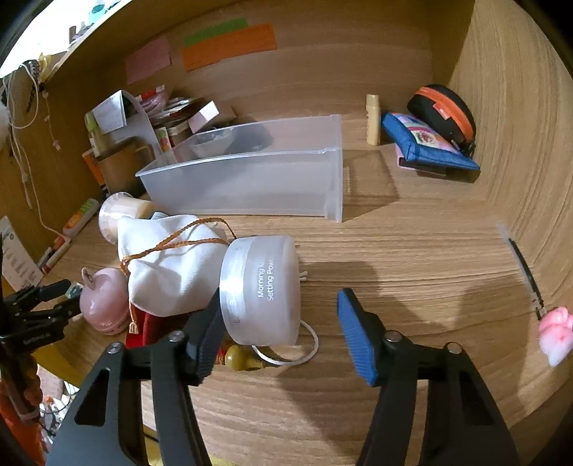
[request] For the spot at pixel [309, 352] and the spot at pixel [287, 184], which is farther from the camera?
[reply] The spot at pixel [287, 184]
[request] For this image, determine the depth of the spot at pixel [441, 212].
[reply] 20.7 cm
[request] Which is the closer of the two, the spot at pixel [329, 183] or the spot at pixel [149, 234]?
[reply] The spot at pixel [149, 234]
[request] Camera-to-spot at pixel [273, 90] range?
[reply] 37.3 cm
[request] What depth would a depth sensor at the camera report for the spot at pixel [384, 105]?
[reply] 35.1 cm
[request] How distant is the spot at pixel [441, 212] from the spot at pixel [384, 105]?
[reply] 27.6 cm
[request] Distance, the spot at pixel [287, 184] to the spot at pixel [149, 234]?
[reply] 13.1 cm
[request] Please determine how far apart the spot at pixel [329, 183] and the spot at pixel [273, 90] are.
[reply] 31.0 cm
